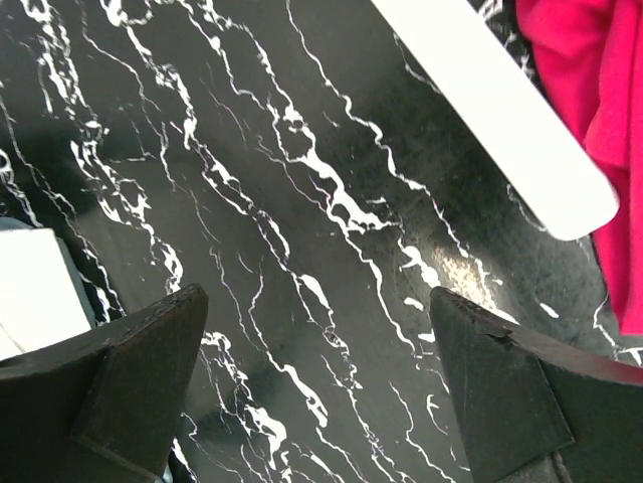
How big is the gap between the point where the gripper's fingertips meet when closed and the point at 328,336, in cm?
12.0

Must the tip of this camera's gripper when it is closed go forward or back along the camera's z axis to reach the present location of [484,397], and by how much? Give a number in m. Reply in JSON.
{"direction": "back", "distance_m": 0.048}

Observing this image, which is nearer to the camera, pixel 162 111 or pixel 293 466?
pixel 162 111

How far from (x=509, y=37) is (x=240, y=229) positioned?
19.0 cm

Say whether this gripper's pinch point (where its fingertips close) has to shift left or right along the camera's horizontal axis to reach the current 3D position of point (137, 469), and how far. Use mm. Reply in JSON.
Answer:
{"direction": "left", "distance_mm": 44}

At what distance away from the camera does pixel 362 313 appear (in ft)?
0.807

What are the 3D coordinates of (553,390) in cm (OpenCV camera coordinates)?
(4.2, 2.7, 7.1)

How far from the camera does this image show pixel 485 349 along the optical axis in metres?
0.100

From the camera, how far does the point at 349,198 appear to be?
0.757 feet

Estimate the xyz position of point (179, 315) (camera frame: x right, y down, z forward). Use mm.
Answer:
(-45, 22, 122)

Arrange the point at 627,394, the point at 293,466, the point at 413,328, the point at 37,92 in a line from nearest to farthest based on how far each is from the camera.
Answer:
the point at 627,394
the point at 413,328
the point at 293,466
the point at 37,92

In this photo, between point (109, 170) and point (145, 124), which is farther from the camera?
point (109, 170)

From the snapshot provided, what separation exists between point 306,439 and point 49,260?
273mm

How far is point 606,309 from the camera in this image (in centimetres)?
18.7

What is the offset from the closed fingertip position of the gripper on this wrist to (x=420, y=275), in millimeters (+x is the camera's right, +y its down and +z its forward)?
(57, -2, 74)

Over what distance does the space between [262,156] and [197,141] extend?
0.054 meters

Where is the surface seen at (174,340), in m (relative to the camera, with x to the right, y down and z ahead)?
(-0.045, 0.029, 0.117)

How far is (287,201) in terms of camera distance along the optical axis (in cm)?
24.9

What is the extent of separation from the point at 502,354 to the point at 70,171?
37.0 cm

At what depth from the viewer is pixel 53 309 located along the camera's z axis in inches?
13.47

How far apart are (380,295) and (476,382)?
0.432 feet

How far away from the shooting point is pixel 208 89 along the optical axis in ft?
0.834

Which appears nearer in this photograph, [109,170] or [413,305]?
[413,305]

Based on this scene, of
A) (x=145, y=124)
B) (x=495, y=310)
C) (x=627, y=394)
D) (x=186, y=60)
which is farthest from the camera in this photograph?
(x=145, y=124)

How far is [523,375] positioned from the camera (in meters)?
0.081

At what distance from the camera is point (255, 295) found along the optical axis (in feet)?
0.918

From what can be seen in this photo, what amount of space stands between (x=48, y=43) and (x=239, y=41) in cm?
18.7
